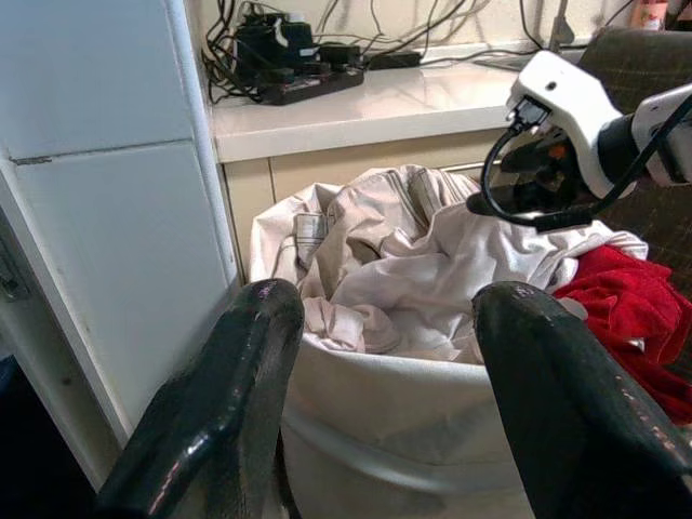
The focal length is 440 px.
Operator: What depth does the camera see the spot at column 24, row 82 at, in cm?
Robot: About 27.6 cm.
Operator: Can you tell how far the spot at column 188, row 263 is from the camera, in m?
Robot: About 0.376 m.
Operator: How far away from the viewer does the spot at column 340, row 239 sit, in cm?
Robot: About 47.3 cm.
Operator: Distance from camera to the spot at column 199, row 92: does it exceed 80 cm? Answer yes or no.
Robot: No.
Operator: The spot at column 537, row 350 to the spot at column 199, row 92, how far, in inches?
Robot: About 12.3 in.
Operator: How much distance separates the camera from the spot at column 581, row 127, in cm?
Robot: About 28.5 cm.
